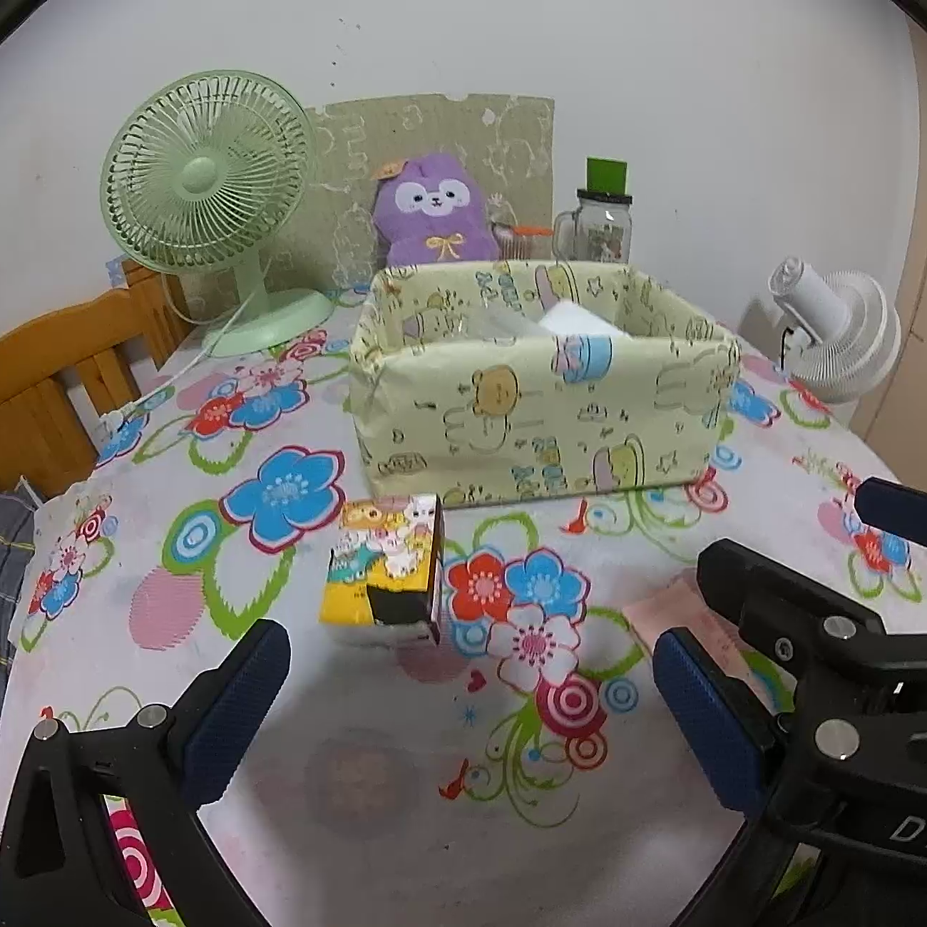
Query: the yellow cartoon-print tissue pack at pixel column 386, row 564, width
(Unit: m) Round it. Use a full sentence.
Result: The width of the yellow cartoon-print tissue pack at pixel column 386, row 564 is 0.05 m.
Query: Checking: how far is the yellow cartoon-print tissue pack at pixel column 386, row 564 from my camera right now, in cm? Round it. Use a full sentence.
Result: The yellow cartoon-print tissue pack at pixel column 386, row 564 is at a depth of 19 cm.
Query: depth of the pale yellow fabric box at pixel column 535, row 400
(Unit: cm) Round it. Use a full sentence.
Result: The z-distance from the camera to the pale yellow fabric box at pixel column 535, row 400 is 19 cm.
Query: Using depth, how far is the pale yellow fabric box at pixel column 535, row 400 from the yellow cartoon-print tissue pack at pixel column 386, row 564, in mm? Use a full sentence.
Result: Going straight from the pale yellow fabric box at pixel column 535, row 400 to the yellow cartoon-print tissue pack at pixel column 386, row 564 covers 98 mm.
